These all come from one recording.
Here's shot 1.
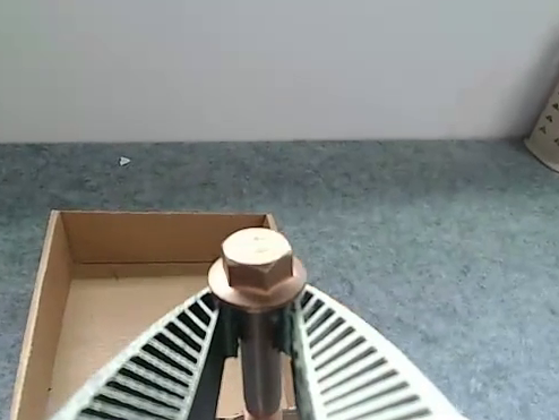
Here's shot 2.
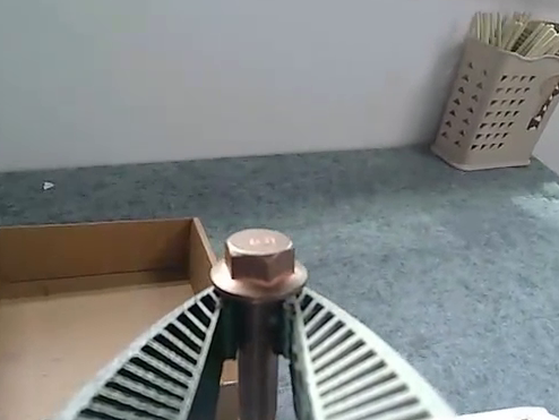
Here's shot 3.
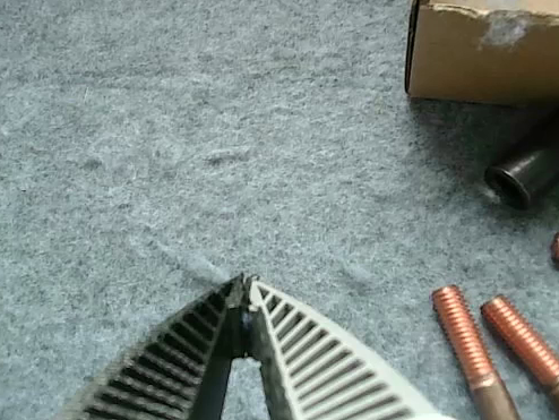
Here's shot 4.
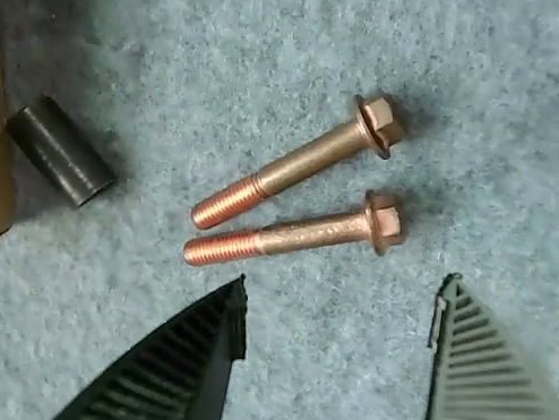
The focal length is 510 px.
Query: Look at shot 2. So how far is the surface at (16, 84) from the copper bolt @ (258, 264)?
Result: ~41.5 cm
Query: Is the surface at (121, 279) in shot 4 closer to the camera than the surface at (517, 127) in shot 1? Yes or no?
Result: yes
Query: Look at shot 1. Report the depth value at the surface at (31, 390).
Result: ~25.5 cm
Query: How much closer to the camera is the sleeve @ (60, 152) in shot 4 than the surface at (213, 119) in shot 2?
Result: 38.6 cm
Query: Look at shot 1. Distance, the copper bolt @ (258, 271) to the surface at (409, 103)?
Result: ~50.8 cm
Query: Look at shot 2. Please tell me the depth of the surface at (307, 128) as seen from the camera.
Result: ~61.9 cm
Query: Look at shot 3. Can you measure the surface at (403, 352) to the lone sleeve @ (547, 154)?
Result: ~7.5 cm
